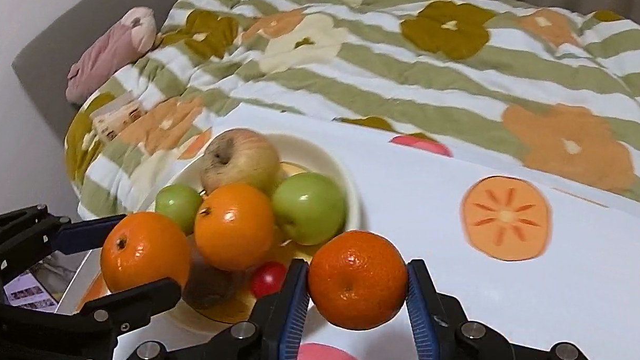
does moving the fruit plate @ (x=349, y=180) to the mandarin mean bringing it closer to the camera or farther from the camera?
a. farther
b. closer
b
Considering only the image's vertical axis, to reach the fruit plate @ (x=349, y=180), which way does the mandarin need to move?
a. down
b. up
b
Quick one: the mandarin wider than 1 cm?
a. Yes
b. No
a
